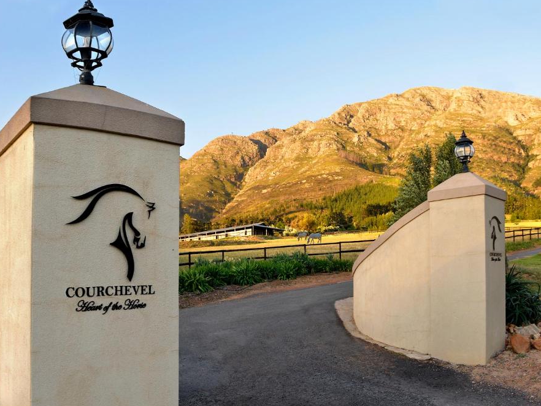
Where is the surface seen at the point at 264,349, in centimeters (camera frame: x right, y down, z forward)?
(-12, 293, 913)

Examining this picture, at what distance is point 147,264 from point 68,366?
1.10 meters

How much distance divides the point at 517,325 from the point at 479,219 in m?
2.68

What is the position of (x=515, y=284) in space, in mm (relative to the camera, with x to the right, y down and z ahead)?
(5264, 1759, 9855)

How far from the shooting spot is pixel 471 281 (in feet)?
26.6

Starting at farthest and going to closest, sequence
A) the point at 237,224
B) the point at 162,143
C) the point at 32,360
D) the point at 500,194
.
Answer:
1. the point at 237,224
2. the point at 500,194
3. the point at 162,143
4. the point at 32,360

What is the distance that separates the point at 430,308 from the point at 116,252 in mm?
6495

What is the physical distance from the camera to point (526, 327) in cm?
890

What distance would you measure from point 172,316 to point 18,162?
6.74 ft

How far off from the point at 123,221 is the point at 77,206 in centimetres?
42

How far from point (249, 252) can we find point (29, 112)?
29895 mm

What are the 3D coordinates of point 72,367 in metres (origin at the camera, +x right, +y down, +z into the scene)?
(-1.74, 1.45, 4.00)

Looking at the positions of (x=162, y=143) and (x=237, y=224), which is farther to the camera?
(x=237, y=224)

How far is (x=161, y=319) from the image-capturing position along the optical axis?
443 centimetres

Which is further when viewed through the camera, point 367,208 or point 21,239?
point 367,208

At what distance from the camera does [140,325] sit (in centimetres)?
433

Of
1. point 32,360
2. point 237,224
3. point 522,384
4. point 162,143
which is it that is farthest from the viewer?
point 237,224

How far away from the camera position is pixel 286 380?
7409 mm

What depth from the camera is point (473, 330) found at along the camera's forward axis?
7.98 metres

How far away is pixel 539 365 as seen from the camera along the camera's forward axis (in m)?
7.50

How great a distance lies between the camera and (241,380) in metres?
7.43

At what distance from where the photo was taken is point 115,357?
13.8ft
